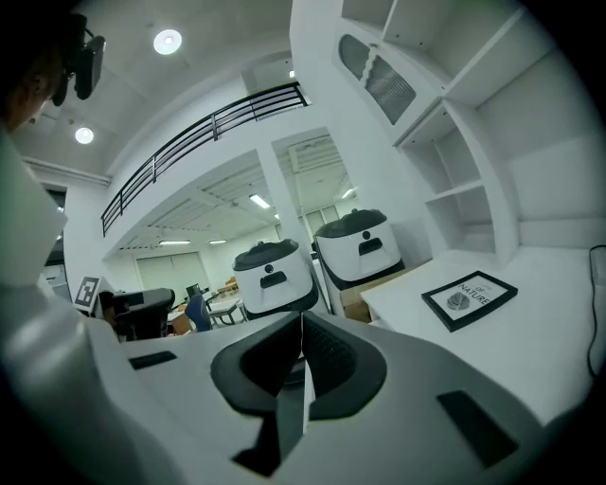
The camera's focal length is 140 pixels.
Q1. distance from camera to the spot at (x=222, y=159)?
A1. 1.59 meters

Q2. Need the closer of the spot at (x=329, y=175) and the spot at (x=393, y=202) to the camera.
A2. The spot at (x=393, y=202)

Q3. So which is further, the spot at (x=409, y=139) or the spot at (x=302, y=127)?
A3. The spot at (x=302, y=127)

